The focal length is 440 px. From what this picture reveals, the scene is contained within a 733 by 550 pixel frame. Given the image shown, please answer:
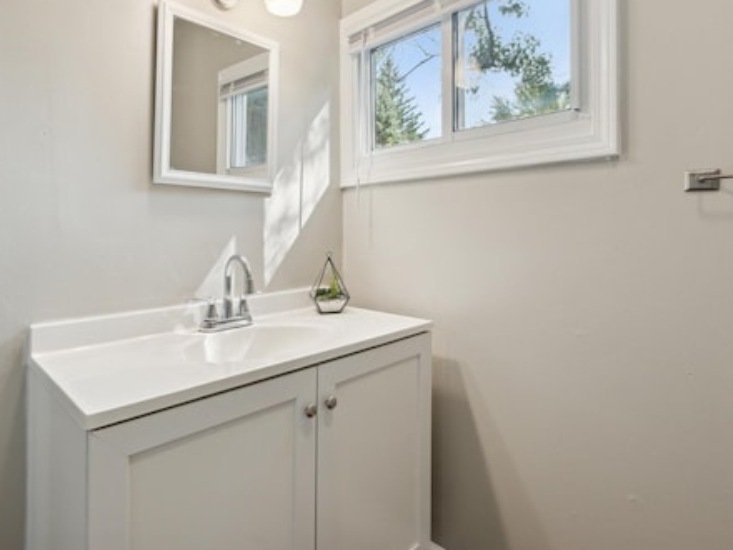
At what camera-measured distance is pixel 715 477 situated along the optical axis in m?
1.01

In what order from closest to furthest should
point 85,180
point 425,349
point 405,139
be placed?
point 85,180 → point 425,349 → point 405,139

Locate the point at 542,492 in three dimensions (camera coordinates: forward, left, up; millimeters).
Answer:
(1262, -475, -587)

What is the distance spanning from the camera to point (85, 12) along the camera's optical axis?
104 centimetres

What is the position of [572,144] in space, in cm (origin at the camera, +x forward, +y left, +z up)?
(113, -52, 34)

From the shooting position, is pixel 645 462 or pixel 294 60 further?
pixel 294 60

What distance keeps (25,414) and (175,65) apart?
96 centimetres

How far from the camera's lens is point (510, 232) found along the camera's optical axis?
1263mm

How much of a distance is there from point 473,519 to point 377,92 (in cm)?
148

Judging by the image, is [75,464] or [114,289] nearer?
[75,464]

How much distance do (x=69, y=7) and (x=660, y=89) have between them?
4.61ft

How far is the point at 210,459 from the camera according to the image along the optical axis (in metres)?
0.84

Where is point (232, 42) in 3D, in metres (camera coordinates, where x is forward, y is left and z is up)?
(1.32, 0.42, 0.72)

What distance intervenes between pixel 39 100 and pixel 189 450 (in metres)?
0.87

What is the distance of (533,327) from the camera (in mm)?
1243

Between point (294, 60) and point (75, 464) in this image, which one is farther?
point (294, 60)

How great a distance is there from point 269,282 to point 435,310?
56 cm

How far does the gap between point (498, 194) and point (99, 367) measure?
1.10 metres

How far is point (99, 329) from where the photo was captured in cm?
110

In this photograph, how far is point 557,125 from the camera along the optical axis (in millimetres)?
1175

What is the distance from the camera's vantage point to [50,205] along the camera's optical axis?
102 centimetres

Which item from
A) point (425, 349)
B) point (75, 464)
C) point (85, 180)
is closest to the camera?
point (75, 464)

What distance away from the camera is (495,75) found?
4.35 ft
